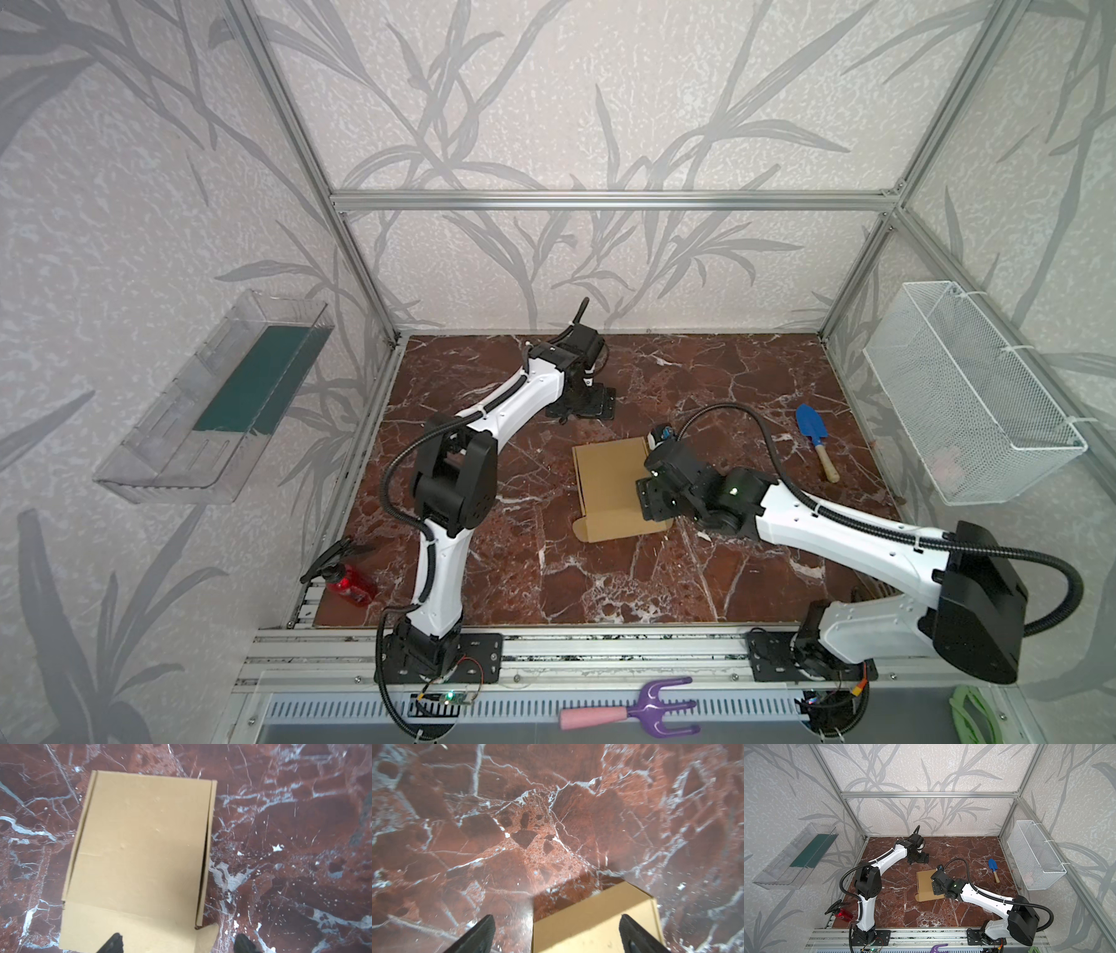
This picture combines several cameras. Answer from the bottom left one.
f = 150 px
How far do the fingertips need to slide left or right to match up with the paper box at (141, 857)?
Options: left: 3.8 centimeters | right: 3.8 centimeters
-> left: 3.8 centimeters
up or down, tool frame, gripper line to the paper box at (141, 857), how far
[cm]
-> up: 0.6 centimeters
